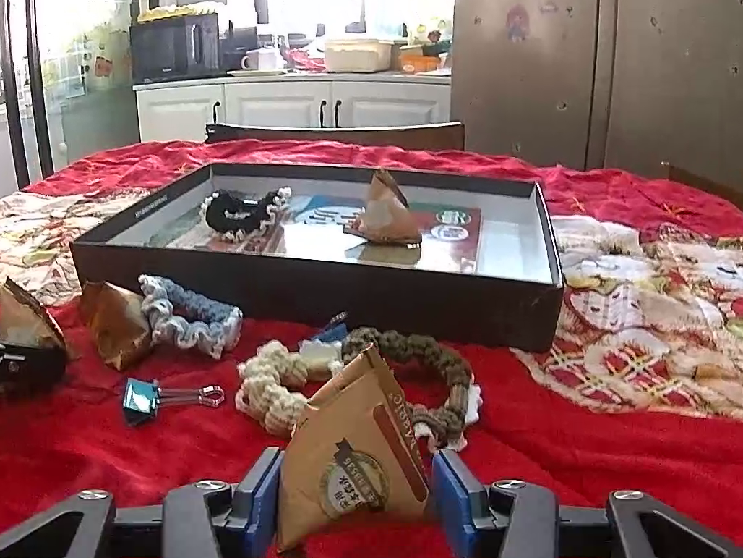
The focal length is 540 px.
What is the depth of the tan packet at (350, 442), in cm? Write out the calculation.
Physical size ~ 3.1 cm
Opposite edges: (283, 459), (412, 428)
Size in the image = sqrt((412 - 283)**2 + (459 - 428)**2) = 133 px
Depth = focal length * physical size / size in the image = 540 * 3.1 / 133 = 12.6 cm
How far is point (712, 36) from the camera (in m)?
1.063
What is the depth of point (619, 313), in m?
0.312
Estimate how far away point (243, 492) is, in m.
0.100
